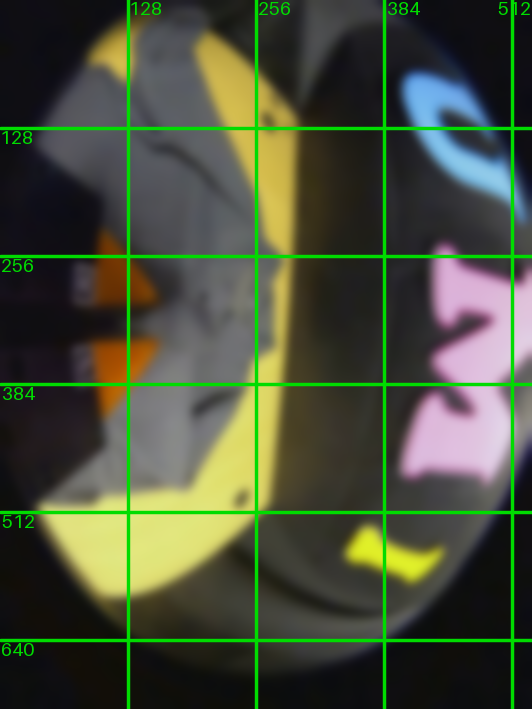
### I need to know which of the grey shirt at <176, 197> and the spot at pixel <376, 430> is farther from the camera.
the spot at pixel <376, 430>

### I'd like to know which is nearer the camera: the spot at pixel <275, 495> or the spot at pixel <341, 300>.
the spot at pixel <341, 300>

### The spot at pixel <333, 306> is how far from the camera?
~40.7cm

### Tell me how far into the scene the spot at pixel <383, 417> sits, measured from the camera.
~34.2cm

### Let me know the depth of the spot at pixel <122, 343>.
~9.2cm

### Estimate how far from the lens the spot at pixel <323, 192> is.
~37.7cm

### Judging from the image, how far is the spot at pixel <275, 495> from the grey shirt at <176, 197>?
~73.7cm

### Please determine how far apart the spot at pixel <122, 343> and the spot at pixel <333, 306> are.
~39.0cm

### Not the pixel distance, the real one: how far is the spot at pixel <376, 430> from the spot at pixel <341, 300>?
~24.1cm

